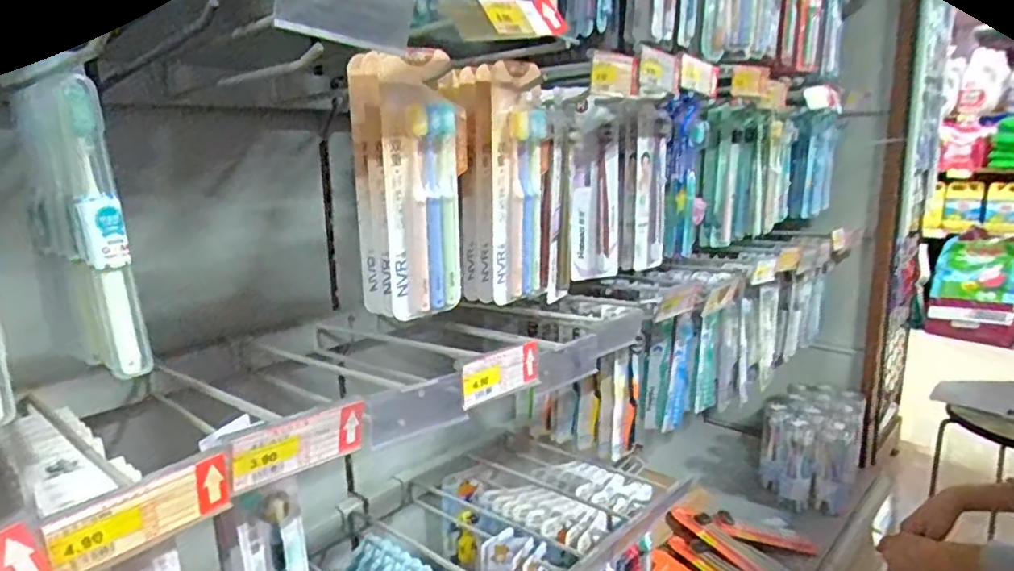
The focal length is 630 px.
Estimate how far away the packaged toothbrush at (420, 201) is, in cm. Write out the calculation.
Edges: (411, 63), (423, 316)
True size across the view ≈ 22.8 cm
Apparent size = √((423 - 411)² + (316 - 63)²) = 253 px
Distance = focal length · true size / apparent size = 630 · 22.8 / 253 = 56.8 cm
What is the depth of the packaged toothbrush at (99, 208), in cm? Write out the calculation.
Edges: (66, 75), (129, 379)
True size across the view ≈ 20.3 cm
Apparent size = √((129 - 66)² + (379 - 75)²) = 310 px
Distance = focal length · true size / apparent size = 630 · 20.3 / 310 = 41.3 cm
